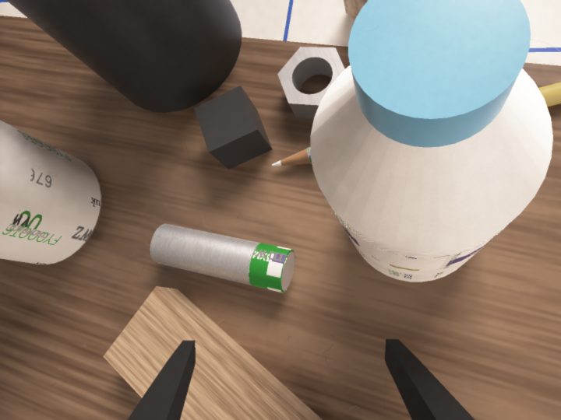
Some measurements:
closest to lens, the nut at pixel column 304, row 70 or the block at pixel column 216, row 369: The block
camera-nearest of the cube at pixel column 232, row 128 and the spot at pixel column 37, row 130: The cube at pixel column 232, row 128
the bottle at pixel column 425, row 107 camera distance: 74 mm
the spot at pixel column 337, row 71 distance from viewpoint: 219 mm
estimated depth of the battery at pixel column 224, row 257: 207 mm
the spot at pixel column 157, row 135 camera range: 259 mm
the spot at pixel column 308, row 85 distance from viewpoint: 241 mm
